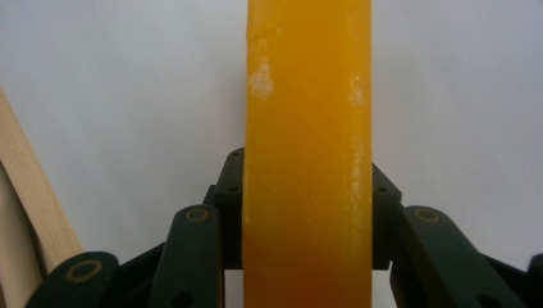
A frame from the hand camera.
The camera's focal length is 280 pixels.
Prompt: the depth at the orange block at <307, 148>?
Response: The camera is 0.068 meters from the orange block at <307, 148>.

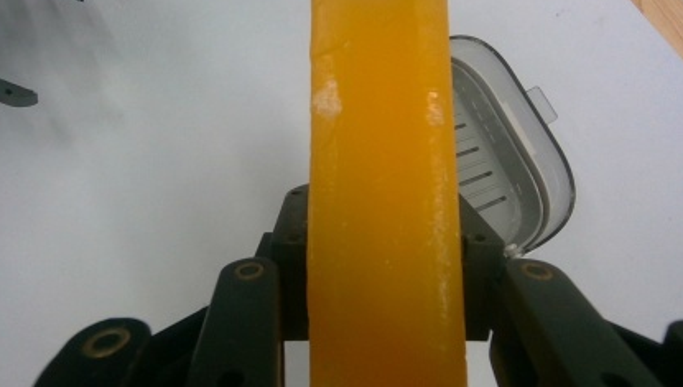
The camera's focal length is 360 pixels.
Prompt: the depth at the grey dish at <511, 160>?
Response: The camera is 0.207 meters from the grey dish at <511, 160>.

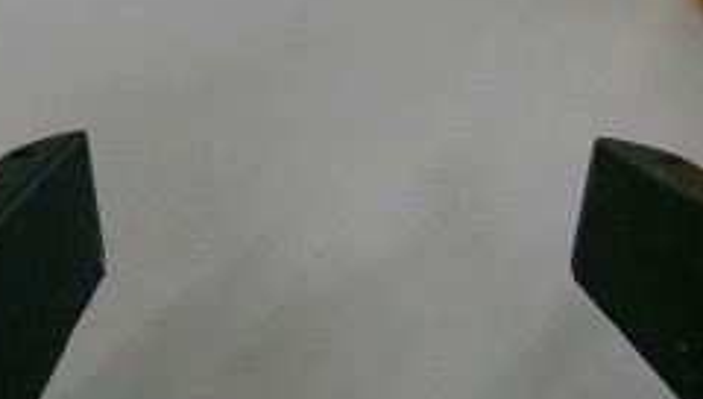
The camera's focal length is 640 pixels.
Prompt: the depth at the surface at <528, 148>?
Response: The camera is 0.155 meters from the surface at <528, 148>.

